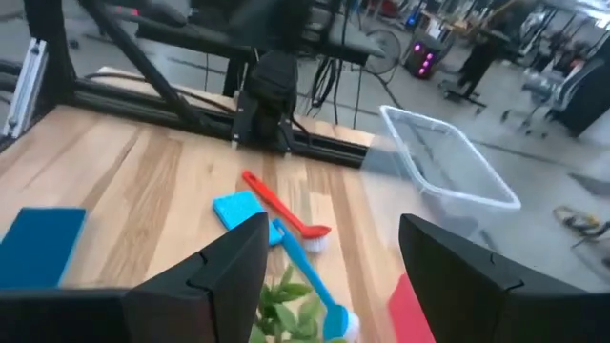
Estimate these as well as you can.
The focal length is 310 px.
* **fingertip approach offset of the red brush at (283, 209) (cm):** 35.5
* **the red brush at (283, 209) left or right of hand:** left
